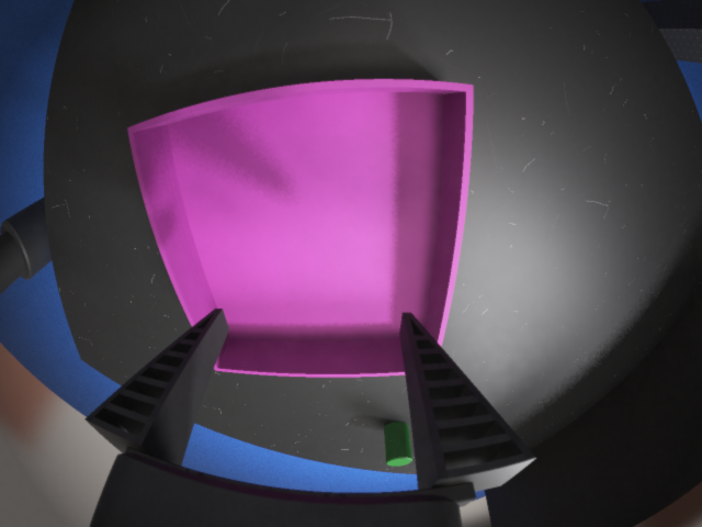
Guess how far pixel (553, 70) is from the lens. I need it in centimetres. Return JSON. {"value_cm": 12.2}
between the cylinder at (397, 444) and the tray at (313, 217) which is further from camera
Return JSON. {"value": "cylinder"}
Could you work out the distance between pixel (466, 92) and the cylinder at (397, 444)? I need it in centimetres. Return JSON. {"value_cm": 35.0}
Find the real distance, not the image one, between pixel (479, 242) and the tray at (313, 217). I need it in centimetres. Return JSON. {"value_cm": 11.9}
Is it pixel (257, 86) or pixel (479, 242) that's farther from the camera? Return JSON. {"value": "pixel (479, 242)"}
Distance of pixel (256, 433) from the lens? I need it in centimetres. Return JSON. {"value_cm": 35.5}
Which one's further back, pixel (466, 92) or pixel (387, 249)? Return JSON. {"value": "pixel (387, 249)"}
